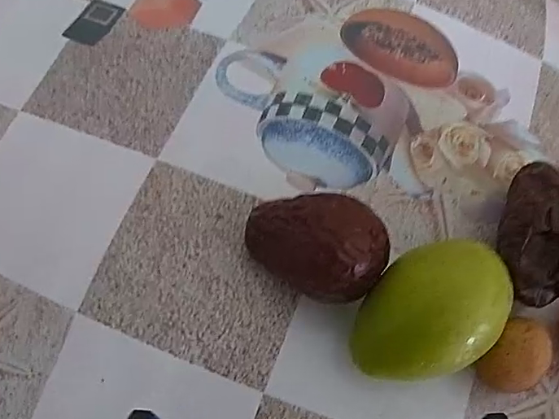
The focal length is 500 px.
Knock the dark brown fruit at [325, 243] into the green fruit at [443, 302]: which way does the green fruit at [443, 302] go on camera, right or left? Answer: Right
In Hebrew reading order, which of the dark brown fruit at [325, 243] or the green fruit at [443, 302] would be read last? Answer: The dark brown fruit
